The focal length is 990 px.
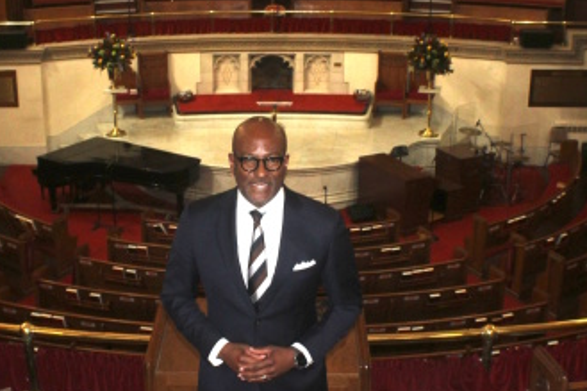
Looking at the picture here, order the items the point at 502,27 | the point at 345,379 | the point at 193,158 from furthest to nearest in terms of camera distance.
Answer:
the point at 502,27, the point at 193,158, the point at 345,379

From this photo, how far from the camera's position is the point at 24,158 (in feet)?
52.2

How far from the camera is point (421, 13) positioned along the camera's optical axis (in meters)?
16.5

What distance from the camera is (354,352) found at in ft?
14.4

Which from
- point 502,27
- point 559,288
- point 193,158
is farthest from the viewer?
point 502,27

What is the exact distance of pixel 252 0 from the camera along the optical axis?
1701 cm

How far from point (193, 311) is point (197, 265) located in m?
0.17

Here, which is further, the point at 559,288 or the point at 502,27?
the point at 502,27

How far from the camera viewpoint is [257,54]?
1652cm

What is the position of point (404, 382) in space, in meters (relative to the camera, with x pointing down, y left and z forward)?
(1.08, -0.64, 5.73)

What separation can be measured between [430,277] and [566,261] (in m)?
1.26

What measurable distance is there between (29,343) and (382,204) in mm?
8567

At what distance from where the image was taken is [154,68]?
16.3m

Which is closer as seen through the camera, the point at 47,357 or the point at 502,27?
the point at 47,357

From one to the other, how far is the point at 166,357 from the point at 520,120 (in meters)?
12.5

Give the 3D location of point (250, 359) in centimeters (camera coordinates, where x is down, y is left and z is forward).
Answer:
(57, 15, 342)

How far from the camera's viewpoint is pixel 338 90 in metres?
16.7

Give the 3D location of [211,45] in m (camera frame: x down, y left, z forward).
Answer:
(-2.46, 1.35, 16.29)

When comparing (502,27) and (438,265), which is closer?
(438,265)

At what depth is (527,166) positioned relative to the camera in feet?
52.9

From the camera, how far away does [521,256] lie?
33.7 feet

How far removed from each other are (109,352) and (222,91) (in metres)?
11.3

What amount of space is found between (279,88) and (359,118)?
1.68 metres
